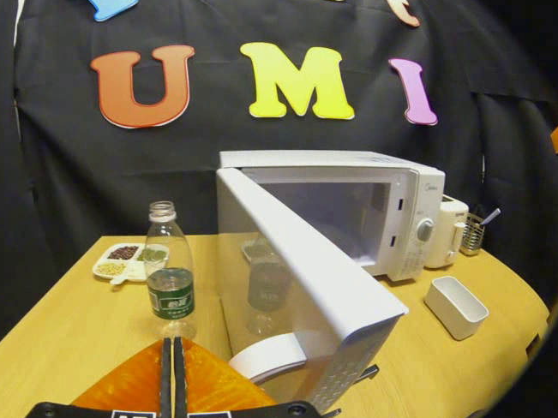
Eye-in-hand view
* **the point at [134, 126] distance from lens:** 637 millimeters
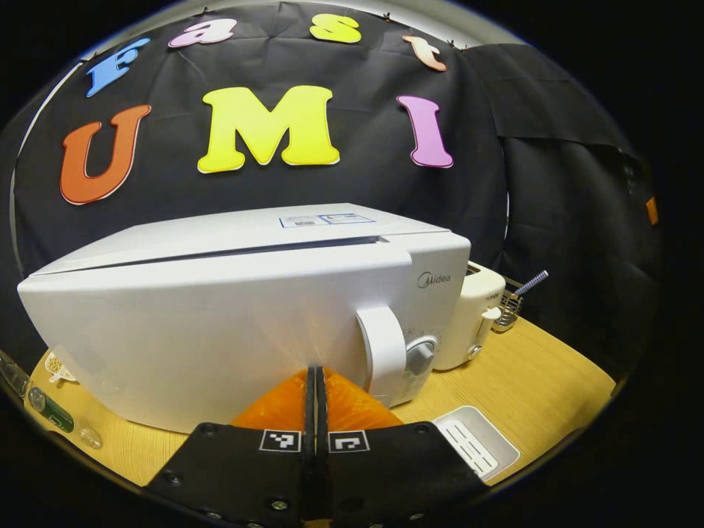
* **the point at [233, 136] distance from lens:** 409 millimeters
